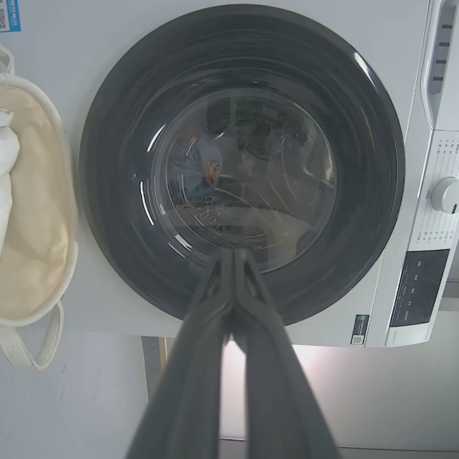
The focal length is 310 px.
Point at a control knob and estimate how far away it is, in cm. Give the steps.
Location: (449, 194)
Edges: (442, 211), (453, 177)
Apparent size = √((453 - 442)² + (211 - 177)²) = 36 px
True size ≈ 5.3 cm
Distance from the camera = focal length · true size / apparent size = 310 · 5.3 / 36 = 45.6 cm
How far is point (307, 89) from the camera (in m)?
0.434
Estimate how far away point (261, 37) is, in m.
0.399
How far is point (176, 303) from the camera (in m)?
0.525
